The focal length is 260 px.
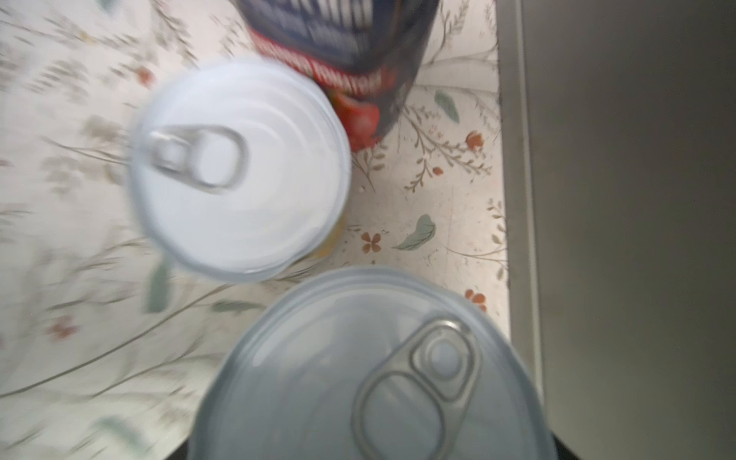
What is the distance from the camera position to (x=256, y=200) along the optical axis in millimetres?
89

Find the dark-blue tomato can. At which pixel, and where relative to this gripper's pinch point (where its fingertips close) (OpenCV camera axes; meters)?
(338,35), offset (-0.008, -0.103, -0.021)

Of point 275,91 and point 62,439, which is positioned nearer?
point 275,91

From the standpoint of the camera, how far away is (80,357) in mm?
135

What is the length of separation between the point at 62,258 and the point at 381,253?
0.173 metres

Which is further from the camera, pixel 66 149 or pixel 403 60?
pixel 66 149

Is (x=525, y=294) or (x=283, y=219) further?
(x=525, y=294)

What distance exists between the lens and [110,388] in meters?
0.134

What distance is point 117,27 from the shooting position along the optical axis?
153 mm

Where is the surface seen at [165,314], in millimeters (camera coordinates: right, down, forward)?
(-110, 42, 140)

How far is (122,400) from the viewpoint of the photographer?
5.28 inches

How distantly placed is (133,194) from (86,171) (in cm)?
9.8

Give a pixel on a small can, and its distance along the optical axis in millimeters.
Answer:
(358, 378), 67 millimeters

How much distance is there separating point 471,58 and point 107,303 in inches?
9.93

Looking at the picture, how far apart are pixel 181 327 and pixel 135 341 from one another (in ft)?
0.080

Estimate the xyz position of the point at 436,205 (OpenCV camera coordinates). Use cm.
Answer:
(4.1, -1.4, 15.6)

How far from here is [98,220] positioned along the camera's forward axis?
5.59 inches

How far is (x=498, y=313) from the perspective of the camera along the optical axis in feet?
0.496

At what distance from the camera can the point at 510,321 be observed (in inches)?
5.94
